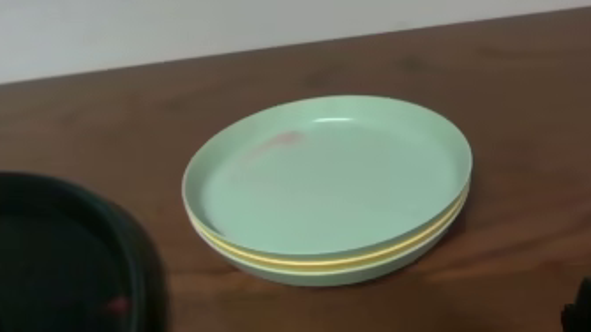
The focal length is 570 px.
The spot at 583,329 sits 10 cm from the camera.
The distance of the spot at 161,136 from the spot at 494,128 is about 27 cm.
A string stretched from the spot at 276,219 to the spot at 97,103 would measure 28 cm.
